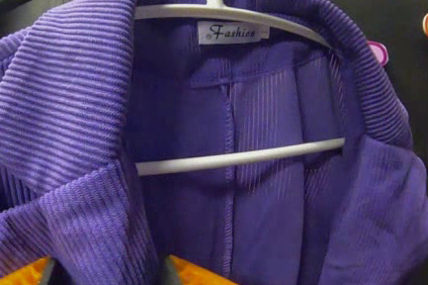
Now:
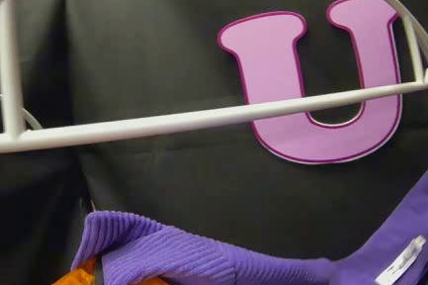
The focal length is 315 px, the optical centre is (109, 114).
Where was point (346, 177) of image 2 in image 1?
hidden
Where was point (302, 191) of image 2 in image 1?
hidden
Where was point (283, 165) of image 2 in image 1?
hidden
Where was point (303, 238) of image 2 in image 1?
hidden
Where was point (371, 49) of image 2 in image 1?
hidden
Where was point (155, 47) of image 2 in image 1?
hidden
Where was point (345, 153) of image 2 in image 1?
hidden
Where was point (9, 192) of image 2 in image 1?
out of view
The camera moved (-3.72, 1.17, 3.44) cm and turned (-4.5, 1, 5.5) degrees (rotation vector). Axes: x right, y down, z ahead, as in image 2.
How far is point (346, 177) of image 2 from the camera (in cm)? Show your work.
In image 1: hidden, so can't triangulate
Depth by eye ~ 36.6 cm
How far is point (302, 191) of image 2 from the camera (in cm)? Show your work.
In image 1: hidden, so can't triangulate
Depth by eye ~ 40.5 cm
